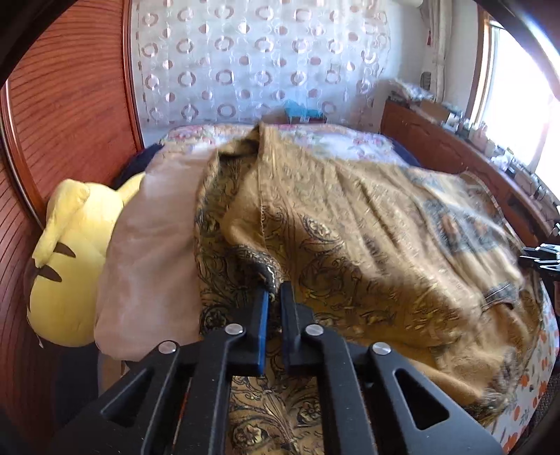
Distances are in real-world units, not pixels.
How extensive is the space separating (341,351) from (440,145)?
6.054ft

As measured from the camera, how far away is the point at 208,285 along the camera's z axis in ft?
0.392

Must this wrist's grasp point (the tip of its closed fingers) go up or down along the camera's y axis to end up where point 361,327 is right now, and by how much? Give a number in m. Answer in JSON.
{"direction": "down", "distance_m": 0.029}

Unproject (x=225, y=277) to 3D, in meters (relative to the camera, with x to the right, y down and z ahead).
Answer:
(-0.029, 0.024, 0.124)

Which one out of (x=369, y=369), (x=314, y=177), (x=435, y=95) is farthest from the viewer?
(x=435, y=95)

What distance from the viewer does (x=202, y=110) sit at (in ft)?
5.043

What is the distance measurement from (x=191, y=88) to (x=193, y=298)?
74.60 inches

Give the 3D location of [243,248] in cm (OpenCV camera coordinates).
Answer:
(-1.8, 0.7, 12.3)

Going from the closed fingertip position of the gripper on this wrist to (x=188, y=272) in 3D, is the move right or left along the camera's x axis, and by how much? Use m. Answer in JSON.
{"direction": "left", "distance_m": 0.055}

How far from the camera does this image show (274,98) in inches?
62.65

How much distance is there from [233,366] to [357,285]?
0.100 m

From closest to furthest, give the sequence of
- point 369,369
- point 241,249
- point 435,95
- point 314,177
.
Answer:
point 369,369
point 241,249
point 314,177
point 435,95

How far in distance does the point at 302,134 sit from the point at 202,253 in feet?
3.606

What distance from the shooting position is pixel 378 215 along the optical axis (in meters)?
0.187

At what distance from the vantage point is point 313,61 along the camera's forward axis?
1366mm

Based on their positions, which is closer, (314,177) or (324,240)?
(324,240)

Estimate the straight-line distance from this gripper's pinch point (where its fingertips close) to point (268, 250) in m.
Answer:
0.027

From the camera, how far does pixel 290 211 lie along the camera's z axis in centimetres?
14.4

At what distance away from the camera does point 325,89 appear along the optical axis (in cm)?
156.1

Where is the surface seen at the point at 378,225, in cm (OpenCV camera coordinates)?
(9.0, -1.0, 17.4)

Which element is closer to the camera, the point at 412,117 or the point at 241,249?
the point at 241,249

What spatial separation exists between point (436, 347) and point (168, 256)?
0.705 ft

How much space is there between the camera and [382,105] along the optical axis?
1.685 meters

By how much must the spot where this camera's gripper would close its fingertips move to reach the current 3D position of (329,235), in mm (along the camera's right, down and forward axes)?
(36, -36, 11)

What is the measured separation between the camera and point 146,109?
140.7 centimetres

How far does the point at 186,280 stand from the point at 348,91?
2.101 metres

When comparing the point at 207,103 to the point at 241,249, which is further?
the point at 207,103
